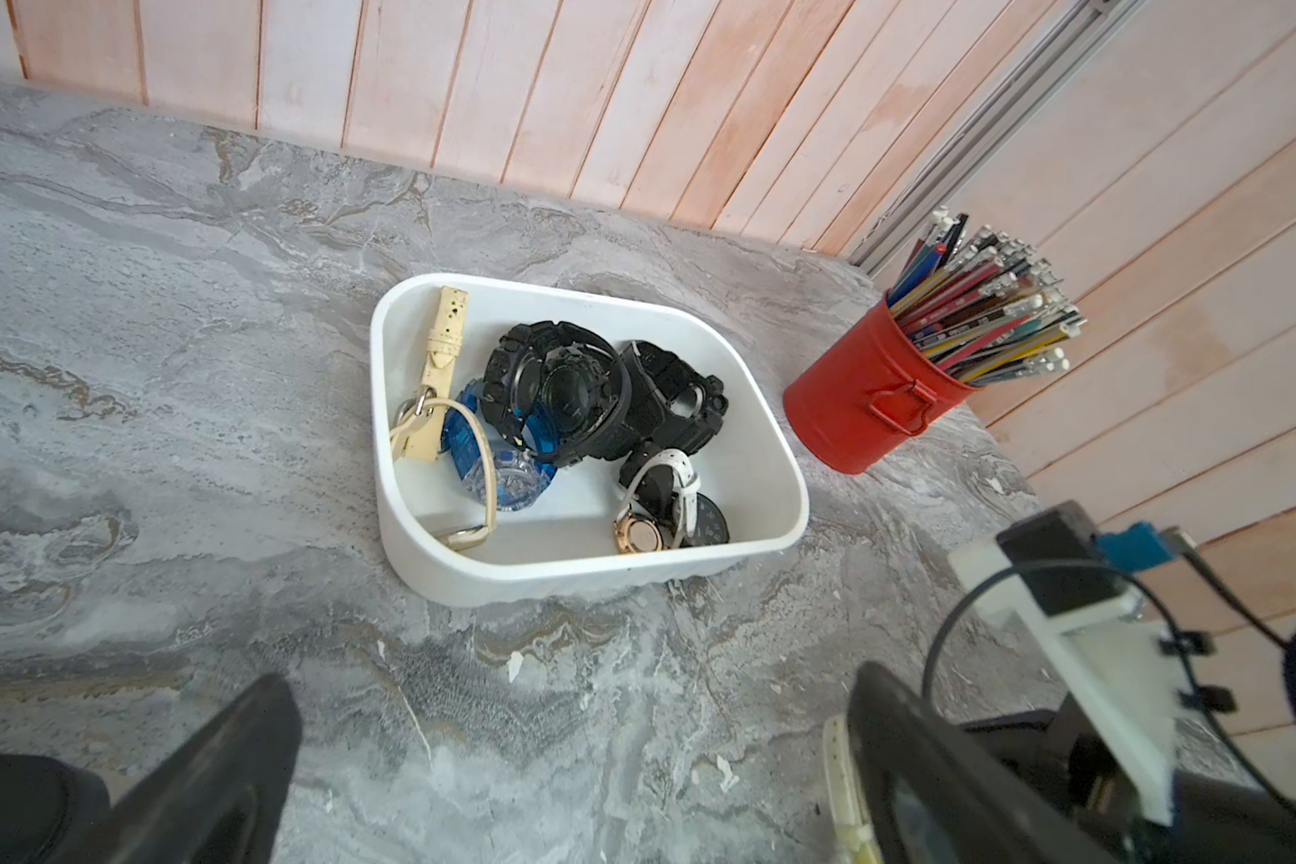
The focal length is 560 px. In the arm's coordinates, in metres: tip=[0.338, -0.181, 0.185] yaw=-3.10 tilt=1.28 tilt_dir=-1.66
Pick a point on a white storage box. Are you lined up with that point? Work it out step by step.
White storage box: pixel (756, 476)
Spot straight below the gripper: (387, 842)
Offset right in the picture ≈ 0.180 m
Offset up in the picture ≈ 0.172 m
Picture right, in the arm's axes = (cos(yaw), sin(yaw)) = (cos(-3.10), sin(-3.10)) = (-0.999, -0.042)
Picture up, in the arm's axes = (-sin(yaw), cos(yaw)) = (0.042, -0.999)
Move = offset right · picture right + offset up · picture up = 0.180 · (-0.999, -0.042) + 0.172 · (0.042, -0.999) = (-0.173, -0.179) m
Target = tip + move = (0.338, -0.181) + (-0.173, -0.179) = (0.165, -0.360) m
Distance to move = √((-0.173)² + (-0.179)²) = 0.249 m
Lined up (within 0.02 m)? 0.249 ≥ 0.02, so no
